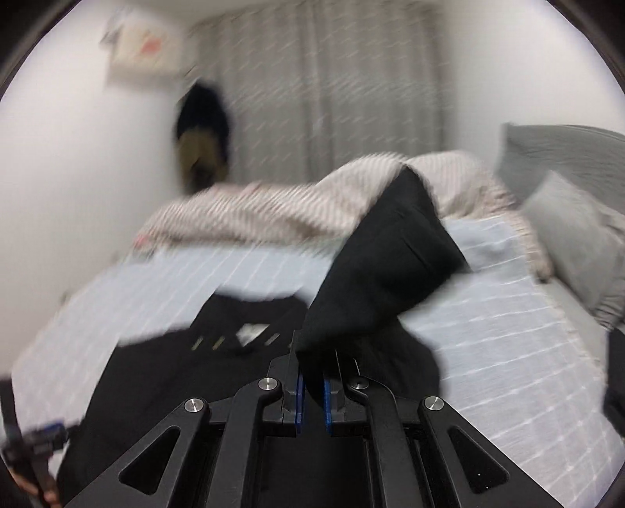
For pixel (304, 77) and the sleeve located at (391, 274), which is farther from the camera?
It's pixel (304, 77).

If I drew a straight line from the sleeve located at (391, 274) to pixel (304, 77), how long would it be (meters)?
Approximately 2.791 meters.

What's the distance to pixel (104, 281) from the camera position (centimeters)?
Estimated at 68.4 centimeters.

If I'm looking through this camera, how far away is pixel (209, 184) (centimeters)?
227.2 centimeters or so.

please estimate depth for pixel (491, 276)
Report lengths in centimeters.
It's roughly 62.5 centimeters from the lens.

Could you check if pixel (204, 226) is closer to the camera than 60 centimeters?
no

